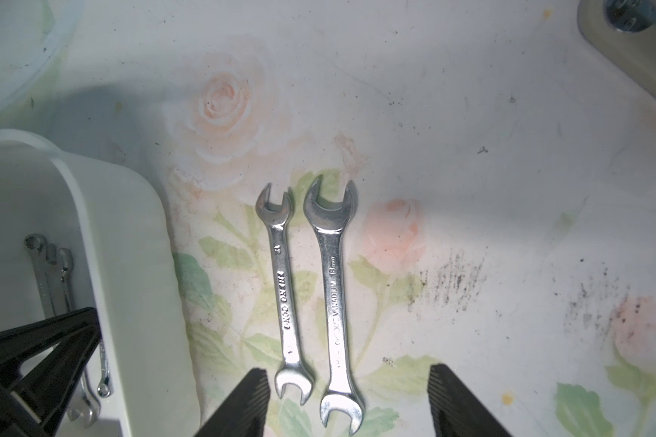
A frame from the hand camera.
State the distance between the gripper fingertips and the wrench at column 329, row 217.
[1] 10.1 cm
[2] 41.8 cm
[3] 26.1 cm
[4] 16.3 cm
1
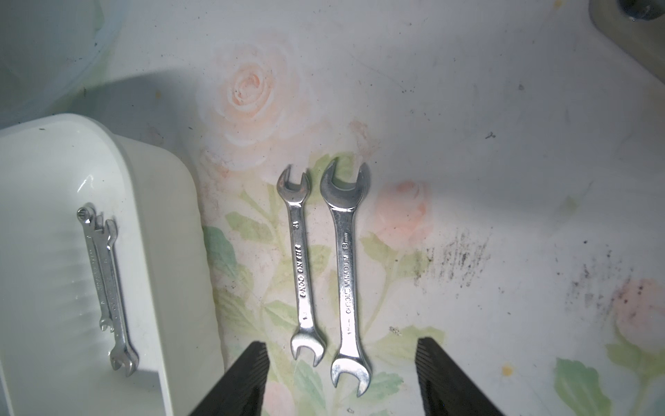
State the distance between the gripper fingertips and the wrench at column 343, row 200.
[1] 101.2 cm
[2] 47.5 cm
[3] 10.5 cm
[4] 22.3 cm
3
